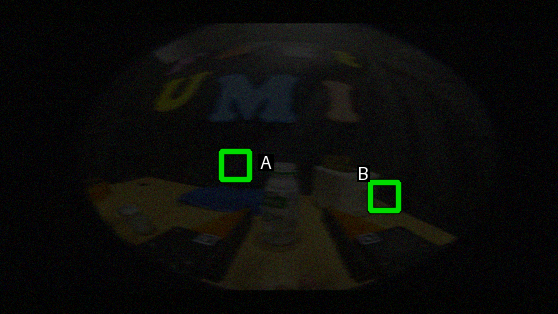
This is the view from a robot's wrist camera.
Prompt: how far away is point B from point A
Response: 820mm.

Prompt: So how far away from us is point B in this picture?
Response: 554mm.

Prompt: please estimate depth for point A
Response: 506mm.

